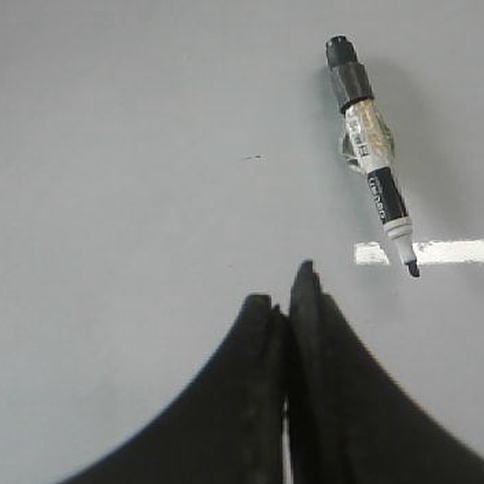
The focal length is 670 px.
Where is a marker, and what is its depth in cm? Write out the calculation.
Position in the image: (368, 136)
Edge pixels: (329, 40), (416, 258)
Size in pixels = √((416 - 329)² + (258 - 40)²) = 235 px
Real size ≈ 12.7 cm
Distance = focal length × real size / size in pixels = 670 × 12.7 / 235 = 36.2 cm
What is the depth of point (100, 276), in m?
0.37
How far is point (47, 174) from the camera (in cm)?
38.2
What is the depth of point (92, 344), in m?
0.36
